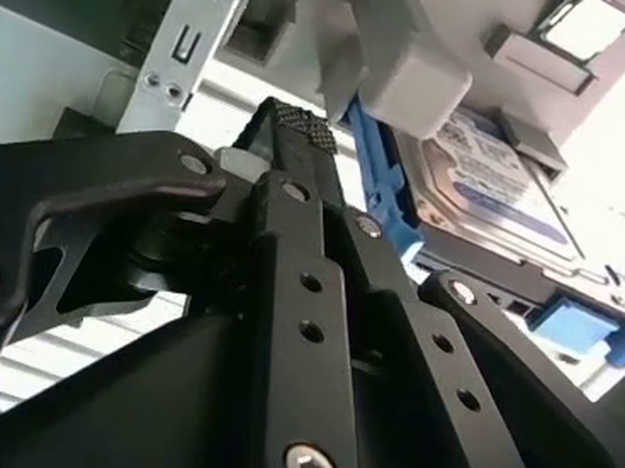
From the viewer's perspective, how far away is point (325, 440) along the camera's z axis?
0.229ft

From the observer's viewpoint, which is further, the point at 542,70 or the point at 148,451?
the point at 542,70

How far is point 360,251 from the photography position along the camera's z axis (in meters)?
0.119

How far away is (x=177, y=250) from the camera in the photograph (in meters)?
0.109

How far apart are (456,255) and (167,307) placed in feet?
0.893

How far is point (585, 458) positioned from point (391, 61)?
15.3 centimetres

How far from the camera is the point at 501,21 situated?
35.5 cm

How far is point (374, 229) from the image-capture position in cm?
13.1

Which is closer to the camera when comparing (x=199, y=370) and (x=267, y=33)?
(x=199, y=370)

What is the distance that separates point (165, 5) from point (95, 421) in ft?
0.693

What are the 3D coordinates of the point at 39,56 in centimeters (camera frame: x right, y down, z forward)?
(-8.5, -5.5, 19.9)

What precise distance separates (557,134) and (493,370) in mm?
318

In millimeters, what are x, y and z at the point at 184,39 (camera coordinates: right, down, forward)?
(-36, -55, 185)

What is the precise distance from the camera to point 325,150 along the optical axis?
0.154 meters

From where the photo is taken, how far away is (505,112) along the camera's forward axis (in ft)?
1.259

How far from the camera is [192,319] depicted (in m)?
0.089

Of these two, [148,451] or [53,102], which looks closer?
[148,451]

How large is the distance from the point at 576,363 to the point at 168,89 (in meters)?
0.428

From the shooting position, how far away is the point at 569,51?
36.0 centimetres

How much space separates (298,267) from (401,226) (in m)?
0.151

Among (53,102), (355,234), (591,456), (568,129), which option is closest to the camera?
(591,456)

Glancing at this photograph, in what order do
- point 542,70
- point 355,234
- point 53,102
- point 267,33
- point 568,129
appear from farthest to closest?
point 568,129 → point 542,70 → point 267,33 → point 53,102 → point 355,234

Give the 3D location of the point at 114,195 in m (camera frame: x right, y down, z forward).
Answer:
(-0.029, -0.006, 0.095)
